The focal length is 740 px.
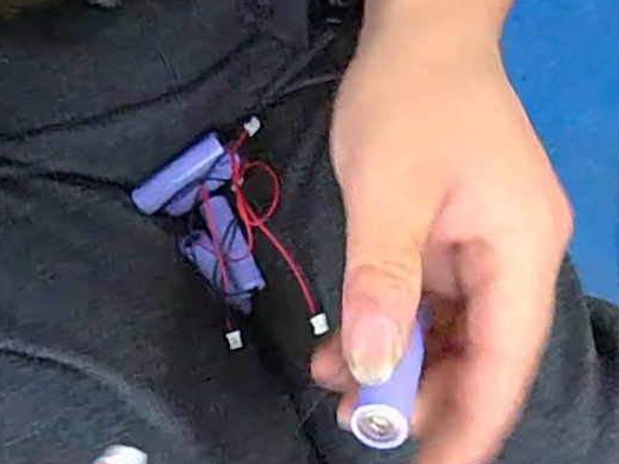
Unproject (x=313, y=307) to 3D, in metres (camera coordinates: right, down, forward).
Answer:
(0.002, 0.032, 0.307)

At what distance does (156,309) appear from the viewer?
0.304m

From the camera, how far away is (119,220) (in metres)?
0.326

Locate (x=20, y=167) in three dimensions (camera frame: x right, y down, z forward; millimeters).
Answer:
(-118, -26, 311)

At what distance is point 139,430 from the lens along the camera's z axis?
0.255m

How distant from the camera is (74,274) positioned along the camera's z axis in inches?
11.63

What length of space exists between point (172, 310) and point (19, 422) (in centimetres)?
7.3

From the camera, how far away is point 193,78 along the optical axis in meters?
0.319

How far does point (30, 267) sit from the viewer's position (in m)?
0.298

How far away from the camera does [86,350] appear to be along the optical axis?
0.269 metres

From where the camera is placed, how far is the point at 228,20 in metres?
0.313

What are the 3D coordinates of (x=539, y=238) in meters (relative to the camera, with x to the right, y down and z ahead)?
(0.057, 0.002, 0.178)

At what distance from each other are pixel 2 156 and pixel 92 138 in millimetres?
36

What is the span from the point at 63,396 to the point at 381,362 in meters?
0.139

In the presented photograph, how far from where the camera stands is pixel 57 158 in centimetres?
31.5

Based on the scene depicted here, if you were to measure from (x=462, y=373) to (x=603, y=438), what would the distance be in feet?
0.368
